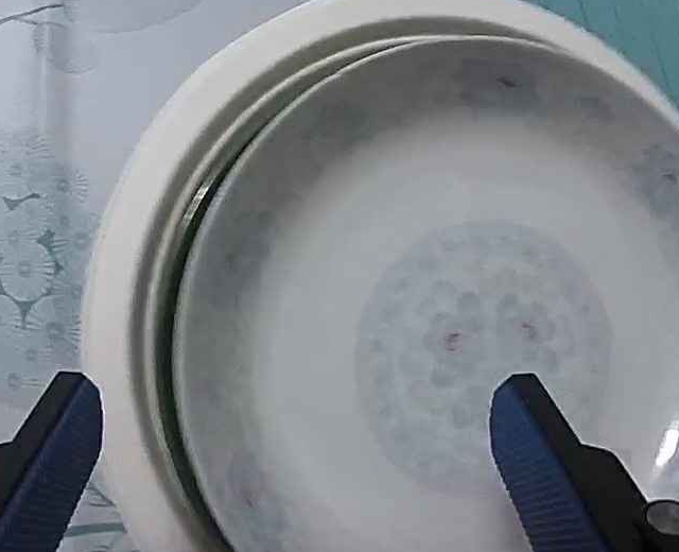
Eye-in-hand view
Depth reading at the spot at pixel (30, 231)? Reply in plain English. Seen from the camera, the spot at pixel (30, 231) lies at a depth of 18.1cm.
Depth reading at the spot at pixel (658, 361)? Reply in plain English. The camera sees the spot at pixel (658, 361) at a depth of 19.9cm.
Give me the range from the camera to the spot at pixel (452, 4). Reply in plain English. The camera is separated from the spot at pixel (452, 4) by 19.7cm.
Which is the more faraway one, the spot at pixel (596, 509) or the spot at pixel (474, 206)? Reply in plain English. Between the spot at pixel (596, 509) and the spot at pixel (474, 206), the greater distance from the camera belongs to the spot at pixel (474, 206).
